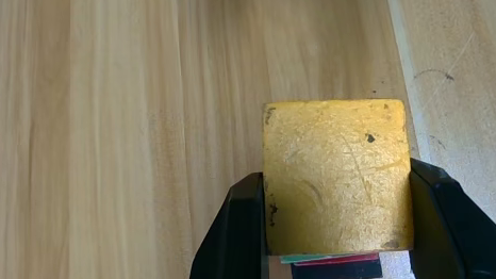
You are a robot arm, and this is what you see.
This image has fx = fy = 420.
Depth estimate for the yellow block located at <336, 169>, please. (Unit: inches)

roughly 4.4 inches

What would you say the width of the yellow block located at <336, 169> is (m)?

roughly 0.038 meters

